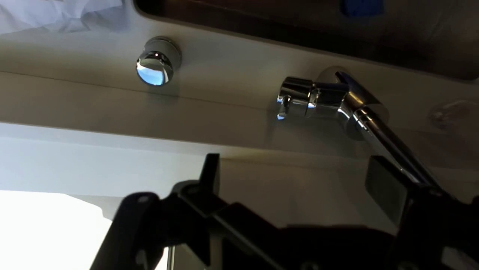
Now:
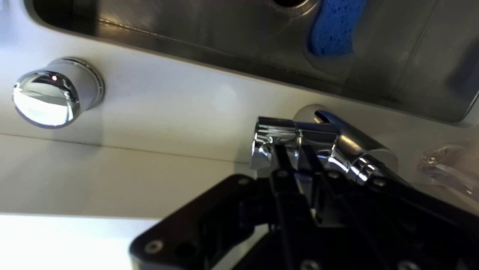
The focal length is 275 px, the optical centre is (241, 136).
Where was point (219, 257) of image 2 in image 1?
on the gripper
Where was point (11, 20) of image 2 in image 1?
[125, 13]
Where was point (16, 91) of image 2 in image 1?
[138, 64]
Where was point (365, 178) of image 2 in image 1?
[362, 125]
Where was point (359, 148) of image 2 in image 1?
[360, 102]
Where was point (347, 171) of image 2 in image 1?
[349, 118]
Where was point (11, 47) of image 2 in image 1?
[125, 31]
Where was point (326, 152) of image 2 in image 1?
[335, 104]
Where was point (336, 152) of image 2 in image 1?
[344, 105]
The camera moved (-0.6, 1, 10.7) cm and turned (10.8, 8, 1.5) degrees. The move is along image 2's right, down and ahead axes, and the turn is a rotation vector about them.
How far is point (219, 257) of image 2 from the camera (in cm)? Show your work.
Same point in image 1: it moves with the camera, so can't triangulate
Depth ~ 10.7 cm
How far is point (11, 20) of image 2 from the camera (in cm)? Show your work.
Same point in image 1: (125, 13)
Lens distortion: small
Corrected for the turn = (125, 13) rotated by (-10.8, -8, -1.5) degrees = (83, 68)
Parallax in x = 83 - 11 = 72 px
Pixels from centre = 83 - 241 = -158 px
Depth = (focal length * move right - pixels from centre * move ahead) / parallax = (275 * (-0.6) - (-158) * 10.7) / 72 = (-165 - (-1690.6)) / 72 = 1525.6 / 72 = 21.2 cm
